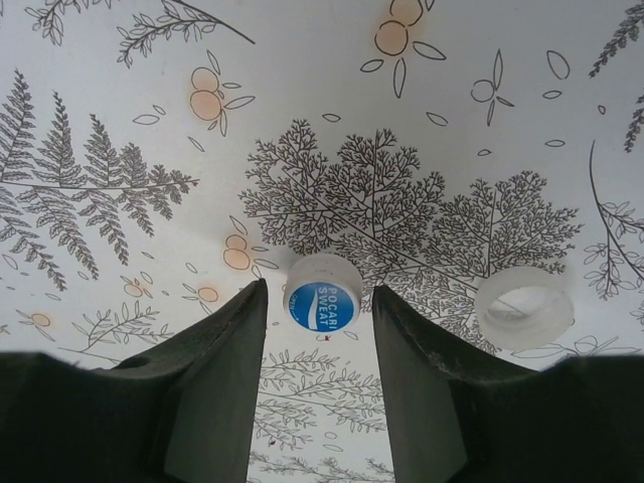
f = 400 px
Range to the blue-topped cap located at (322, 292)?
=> 13.6 centimeters.
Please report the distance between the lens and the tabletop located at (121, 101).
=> 13.0 centimeters.
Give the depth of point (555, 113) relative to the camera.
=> 11.9 centimeters.
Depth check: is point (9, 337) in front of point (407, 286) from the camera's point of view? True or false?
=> False.
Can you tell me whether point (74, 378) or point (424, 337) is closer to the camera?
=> Point (74, 378).
